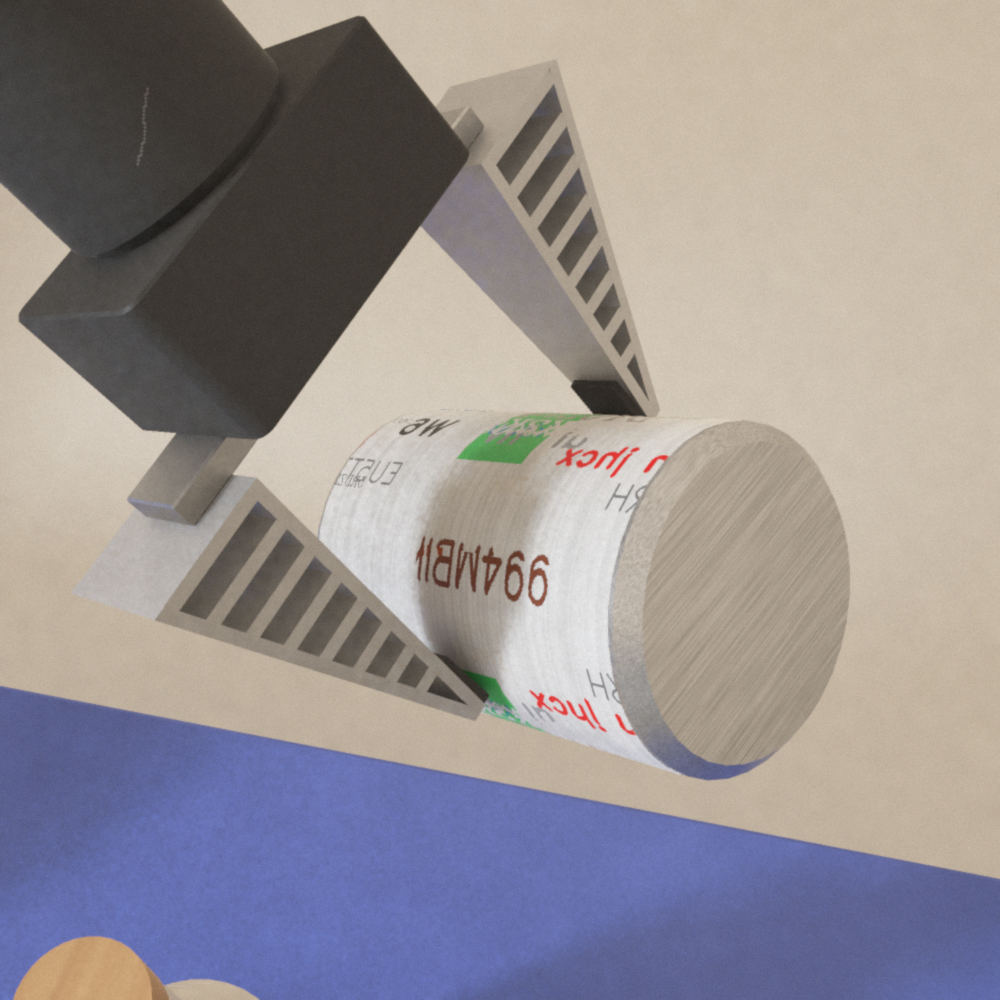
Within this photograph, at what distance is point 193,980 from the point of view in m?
0.368

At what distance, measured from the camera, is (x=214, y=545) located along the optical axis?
0.752ft

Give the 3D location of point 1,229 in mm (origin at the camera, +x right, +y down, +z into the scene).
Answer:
(-771, -418, 2040)

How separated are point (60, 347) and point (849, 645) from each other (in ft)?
4.719

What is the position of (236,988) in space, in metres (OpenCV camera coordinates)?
(-0.073, 0.136, 0.367)

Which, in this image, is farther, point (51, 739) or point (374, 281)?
point (51, 739)

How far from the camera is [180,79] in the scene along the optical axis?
21.1 cm

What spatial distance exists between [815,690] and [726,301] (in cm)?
166.5

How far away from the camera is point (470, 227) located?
283 millimetres

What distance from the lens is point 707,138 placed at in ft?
6.870

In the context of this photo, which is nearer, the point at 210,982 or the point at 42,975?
the point at 42,975

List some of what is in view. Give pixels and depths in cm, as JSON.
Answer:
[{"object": "can", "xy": [608, 573], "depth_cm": 24.8}]

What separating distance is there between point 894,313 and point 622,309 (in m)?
1.674

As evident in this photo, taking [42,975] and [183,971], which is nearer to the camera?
[42,975]

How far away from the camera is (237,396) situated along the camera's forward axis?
22.2 centimetres

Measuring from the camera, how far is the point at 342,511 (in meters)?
0.318

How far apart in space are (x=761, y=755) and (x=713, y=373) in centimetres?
158.4

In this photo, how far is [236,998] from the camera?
357 millimetres
